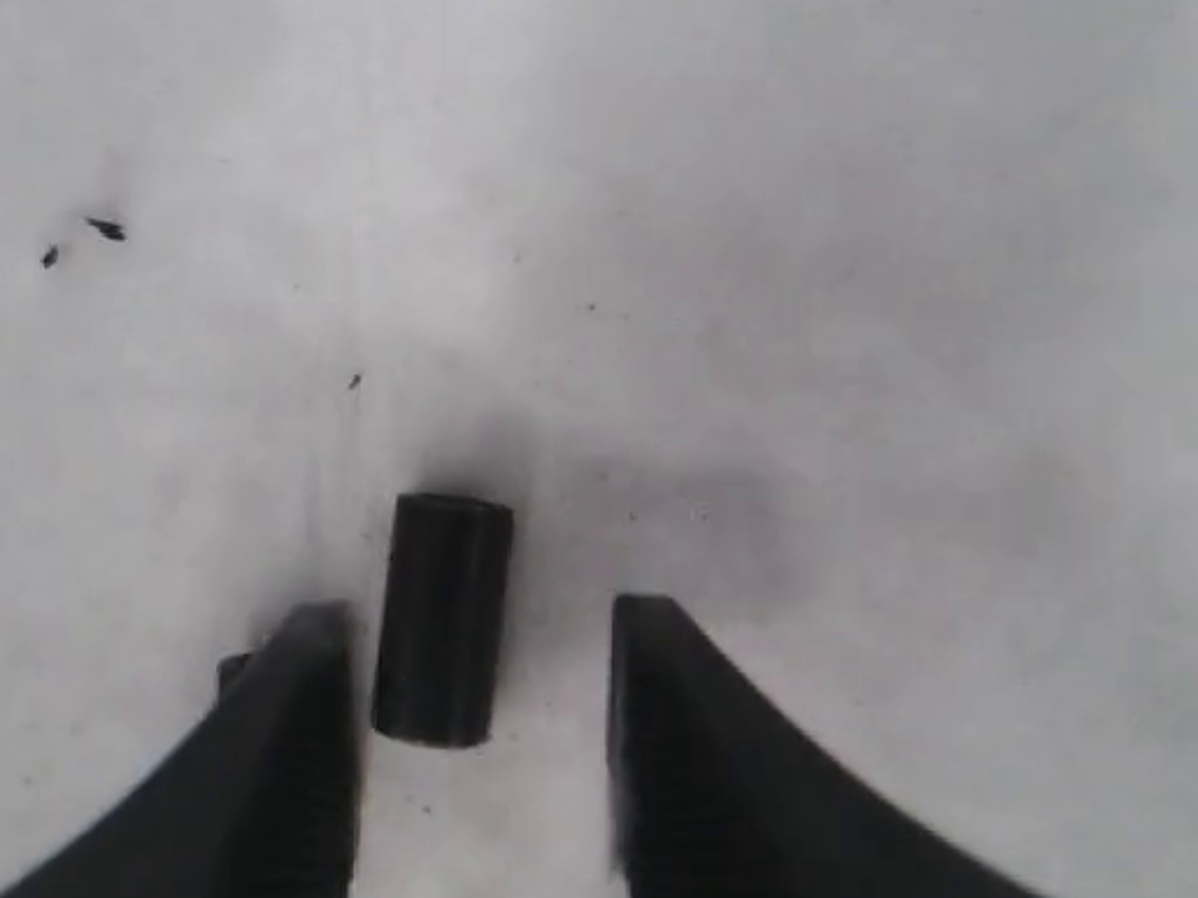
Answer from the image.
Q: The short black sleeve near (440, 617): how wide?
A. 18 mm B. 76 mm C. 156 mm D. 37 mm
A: A
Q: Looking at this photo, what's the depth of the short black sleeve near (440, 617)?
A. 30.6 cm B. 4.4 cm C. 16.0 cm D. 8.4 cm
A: C
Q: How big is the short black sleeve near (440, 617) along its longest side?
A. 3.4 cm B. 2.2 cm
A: A
